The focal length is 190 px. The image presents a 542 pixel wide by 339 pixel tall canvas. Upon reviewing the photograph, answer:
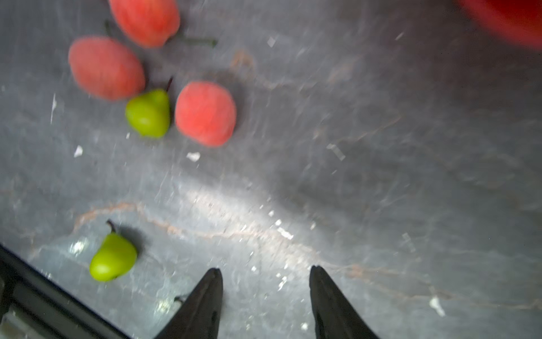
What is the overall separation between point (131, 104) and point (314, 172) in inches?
5.64

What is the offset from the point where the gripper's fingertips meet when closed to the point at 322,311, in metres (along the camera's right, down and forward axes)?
(0.024, 0.003, -0.018)

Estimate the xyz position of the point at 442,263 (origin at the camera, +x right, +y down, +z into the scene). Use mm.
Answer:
(133, 66, 141)

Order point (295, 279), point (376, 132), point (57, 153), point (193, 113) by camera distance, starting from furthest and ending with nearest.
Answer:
point (57, 153), point (295, 279), point (376, 132), point (193, 113)

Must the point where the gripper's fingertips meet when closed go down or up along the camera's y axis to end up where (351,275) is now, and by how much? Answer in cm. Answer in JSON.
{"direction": "down", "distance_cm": 3.0}

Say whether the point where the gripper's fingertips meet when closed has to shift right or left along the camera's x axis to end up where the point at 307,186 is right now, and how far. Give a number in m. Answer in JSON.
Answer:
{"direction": "right", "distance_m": 0.035}

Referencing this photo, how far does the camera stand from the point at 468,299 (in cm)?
14.1

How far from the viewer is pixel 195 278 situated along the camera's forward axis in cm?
17.5

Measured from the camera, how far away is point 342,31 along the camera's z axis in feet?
0.446

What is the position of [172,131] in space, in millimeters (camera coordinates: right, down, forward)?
(-80, -30, 163)

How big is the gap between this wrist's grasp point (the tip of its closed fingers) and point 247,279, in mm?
84

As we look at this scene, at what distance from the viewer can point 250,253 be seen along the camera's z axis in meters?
0.164

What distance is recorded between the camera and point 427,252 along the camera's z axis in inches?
5.60

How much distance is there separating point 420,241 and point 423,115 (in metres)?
0.087

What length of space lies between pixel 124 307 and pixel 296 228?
0.626 ft

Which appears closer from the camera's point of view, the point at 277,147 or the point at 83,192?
the point at 277,147

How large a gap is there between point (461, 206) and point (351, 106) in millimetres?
104

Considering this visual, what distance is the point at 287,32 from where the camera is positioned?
14.2 cm

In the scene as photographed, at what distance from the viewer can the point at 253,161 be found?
0.509 feet

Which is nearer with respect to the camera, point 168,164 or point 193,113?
point 193,113

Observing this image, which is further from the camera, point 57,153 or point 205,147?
point 57,153

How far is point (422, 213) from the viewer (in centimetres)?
14.0

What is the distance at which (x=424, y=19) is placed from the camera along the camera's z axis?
128 mm

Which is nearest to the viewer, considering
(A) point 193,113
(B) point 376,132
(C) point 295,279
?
(A) point 193,113

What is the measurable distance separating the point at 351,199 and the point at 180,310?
128 mm

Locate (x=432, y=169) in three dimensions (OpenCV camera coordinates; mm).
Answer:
(120, 1, 136)

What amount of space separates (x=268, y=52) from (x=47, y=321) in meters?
0.343
